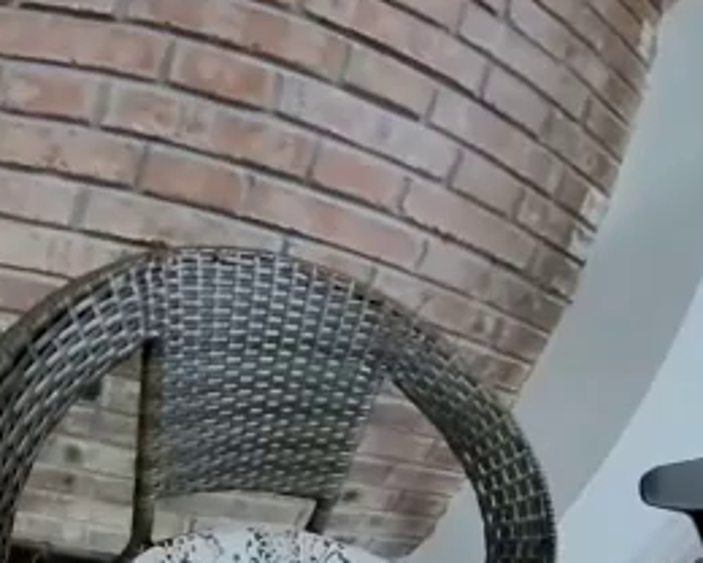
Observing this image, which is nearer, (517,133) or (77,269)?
(77,269)

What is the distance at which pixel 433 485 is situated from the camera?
0.724 metres

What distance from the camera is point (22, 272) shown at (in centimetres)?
38.7

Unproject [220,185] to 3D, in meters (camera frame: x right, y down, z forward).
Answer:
(-0.144, -0.115, 0.460)

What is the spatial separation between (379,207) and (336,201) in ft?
0.189

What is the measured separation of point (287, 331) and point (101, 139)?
0.298 metres

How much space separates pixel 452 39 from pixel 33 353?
57.6 centimetres

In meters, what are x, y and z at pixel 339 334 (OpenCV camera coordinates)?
(-0.012, 0.058, 0.461)

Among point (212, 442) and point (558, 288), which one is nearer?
point (212, 442)

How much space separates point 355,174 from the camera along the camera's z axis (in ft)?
1.699

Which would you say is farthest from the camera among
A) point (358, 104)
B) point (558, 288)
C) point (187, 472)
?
point (558, 288)

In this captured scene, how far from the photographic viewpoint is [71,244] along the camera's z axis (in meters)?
0.406

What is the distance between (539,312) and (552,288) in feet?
0.145

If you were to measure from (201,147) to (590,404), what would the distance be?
2.132ft

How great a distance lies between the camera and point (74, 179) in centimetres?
39.4

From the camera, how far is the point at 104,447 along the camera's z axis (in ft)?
1.532

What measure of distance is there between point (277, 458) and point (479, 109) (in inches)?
20.04

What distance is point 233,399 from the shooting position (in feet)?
1.285

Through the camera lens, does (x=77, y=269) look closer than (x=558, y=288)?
Yes

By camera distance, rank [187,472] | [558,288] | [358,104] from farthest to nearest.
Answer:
[558,288] > [358,104] > [187,472]

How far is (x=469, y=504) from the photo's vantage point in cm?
72.5

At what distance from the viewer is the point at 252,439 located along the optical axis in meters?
0.409

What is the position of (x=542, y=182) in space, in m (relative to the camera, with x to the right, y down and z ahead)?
(0.280, -0.149, 0.625)
